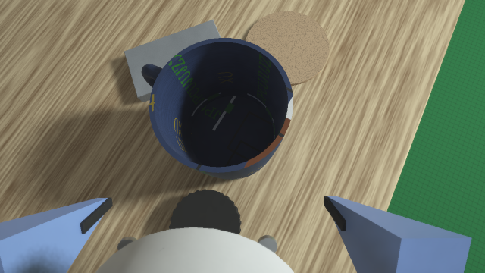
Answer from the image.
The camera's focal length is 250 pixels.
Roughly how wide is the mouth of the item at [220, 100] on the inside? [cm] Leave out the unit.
8.6
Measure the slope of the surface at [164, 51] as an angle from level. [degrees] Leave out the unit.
0
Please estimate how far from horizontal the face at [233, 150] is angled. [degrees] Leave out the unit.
0
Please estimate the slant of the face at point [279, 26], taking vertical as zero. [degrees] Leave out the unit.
90
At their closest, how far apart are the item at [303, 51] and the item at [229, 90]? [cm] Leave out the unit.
2.7
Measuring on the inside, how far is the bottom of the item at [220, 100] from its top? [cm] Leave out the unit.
8.1
